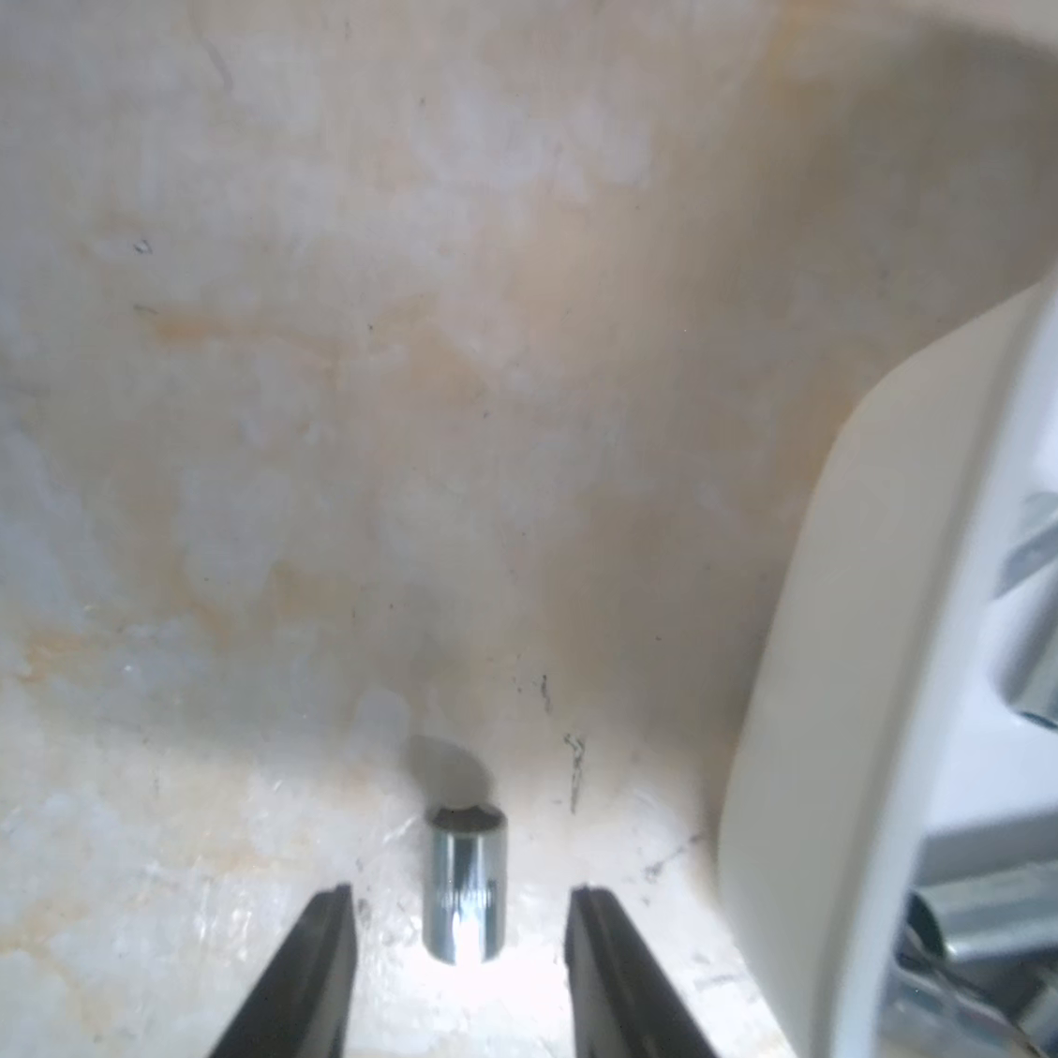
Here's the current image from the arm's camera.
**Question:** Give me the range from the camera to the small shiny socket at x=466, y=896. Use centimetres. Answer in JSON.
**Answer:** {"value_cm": 12.6}

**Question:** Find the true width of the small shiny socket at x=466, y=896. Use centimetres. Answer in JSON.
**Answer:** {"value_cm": 1.6}

